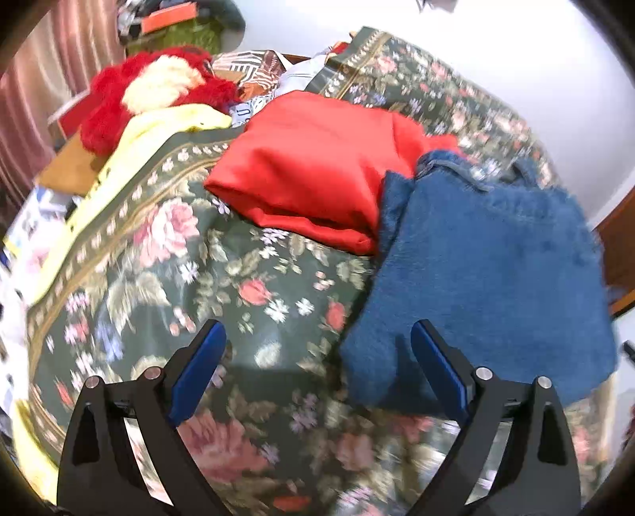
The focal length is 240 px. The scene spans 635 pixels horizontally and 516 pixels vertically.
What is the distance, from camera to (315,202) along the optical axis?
191mm

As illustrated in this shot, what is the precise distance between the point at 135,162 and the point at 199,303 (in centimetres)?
17.1

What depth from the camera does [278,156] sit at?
0.178 m

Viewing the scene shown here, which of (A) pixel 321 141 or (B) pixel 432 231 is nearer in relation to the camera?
(B) pixel 432 231

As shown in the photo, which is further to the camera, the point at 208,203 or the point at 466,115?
the point at 466,115

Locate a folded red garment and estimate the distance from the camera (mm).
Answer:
(314,175), 182 mm

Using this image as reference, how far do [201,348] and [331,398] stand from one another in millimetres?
106

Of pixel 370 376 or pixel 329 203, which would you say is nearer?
pixel 370 376

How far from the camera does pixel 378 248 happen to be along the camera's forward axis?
185 millimetres

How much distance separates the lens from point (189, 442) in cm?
9.4

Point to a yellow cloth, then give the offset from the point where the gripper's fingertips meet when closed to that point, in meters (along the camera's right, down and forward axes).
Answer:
[167,123], offset (-0.200, -0.211, 0.112)

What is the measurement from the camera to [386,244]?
176 millimetres

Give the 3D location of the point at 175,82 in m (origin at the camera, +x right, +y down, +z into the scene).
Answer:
(-0.230, -0.279, 0.266)

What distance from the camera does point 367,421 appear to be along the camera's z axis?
0.482ft

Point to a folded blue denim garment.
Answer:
(488, 270)

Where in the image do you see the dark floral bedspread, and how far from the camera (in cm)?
[206, 286], 16.1 cm

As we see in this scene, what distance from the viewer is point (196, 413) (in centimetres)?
10.7

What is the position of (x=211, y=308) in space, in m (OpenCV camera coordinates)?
(-0.074, 0.036, 0.155)

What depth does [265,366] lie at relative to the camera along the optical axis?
13.6 cm

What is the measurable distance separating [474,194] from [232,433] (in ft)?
0.835

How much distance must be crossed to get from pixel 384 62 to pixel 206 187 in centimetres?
41.6
